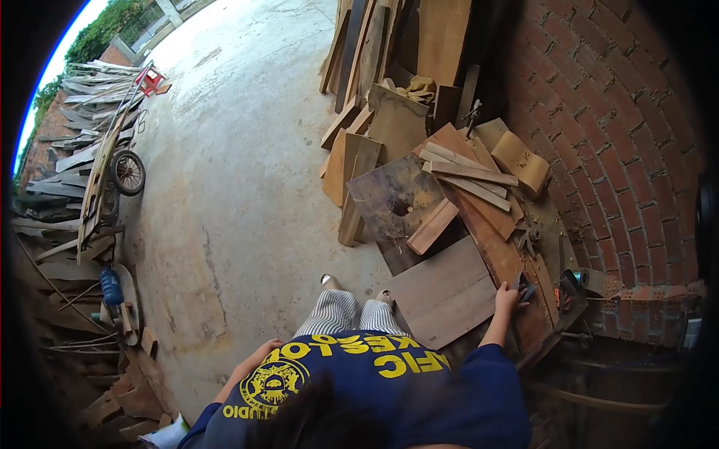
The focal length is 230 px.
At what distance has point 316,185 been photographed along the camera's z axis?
1578 mm

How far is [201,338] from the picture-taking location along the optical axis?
1.392 meters

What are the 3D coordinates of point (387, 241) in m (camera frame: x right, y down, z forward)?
(0.076, 0.048, 0.691)

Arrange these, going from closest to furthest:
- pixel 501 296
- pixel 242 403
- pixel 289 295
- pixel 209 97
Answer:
pixel 242 403, pixel 501 296, pixel 289 295, pixel 209 97

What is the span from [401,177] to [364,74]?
98.6cm

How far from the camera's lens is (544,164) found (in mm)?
643

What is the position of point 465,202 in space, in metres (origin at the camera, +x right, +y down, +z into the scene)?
(0.327, -0.071, 0.675)

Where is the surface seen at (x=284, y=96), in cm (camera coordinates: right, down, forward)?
(-72.2, -120.0, 181.0)

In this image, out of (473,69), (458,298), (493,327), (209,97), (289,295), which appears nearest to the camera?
(493,327)

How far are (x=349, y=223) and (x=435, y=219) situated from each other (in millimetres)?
799

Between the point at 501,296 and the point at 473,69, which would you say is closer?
the point at 501,296

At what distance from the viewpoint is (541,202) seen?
651 millimetres

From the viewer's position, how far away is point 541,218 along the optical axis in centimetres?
65.8

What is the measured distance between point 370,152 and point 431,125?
36.6cm

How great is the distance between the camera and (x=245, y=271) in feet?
4.901

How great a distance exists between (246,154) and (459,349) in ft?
6.477

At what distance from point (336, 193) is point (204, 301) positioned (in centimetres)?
139.1

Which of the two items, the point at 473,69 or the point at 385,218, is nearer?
the point at 385,218

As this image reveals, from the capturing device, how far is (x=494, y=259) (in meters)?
0.639

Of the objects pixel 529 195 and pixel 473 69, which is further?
pixel 473 69

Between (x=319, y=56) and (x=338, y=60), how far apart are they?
2.622ft

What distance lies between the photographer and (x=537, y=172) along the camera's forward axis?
64.0 cm

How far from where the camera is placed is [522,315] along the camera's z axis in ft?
1.849
